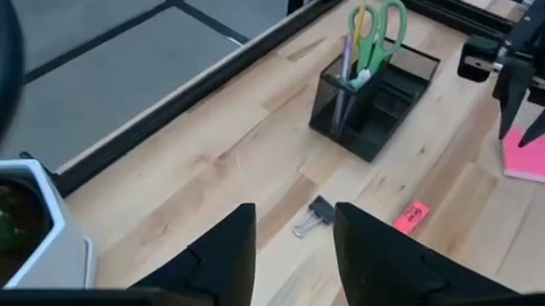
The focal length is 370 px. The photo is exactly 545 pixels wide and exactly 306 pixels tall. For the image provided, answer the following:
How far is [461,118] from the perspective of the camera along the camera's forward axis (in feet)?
1.894

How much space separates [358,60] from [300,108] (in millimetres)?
115

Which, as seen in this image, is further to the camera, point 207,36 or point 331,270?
point 207,36

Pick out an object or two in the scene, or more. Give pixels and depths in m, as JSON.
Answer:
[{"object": "small pink eraser", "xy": [412, 216], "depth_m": 0.461}, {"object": "black organizer", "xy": [381, 97], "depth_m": 0.550}]

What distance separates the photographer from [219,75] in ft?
1.893

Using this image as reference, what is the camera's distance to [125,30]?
2015 millimetres

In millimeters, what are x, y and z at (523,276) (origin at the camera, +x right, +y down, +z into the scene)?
(291, 144, 427)

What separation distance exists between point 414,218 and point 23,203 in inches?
16.51

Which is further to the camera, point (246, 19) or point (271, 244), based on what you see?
point (246, 19)

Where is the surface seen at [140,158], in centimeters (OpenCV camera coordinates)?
(-17.6, 0.8, 48.8)

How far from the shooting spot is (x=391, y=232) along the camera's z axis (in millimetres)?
84

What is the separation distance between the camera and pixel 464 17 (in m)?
0.737

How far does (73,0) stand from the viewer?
7.038ft

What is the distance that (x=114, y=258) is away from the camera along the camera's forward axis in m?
0.405

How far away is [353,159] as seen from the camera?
1.684 ft

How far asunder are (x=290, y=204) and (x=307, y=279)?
96mm

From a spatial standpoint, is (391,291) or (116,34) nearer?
(391,291)

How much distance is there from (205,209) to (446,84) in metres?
0.452
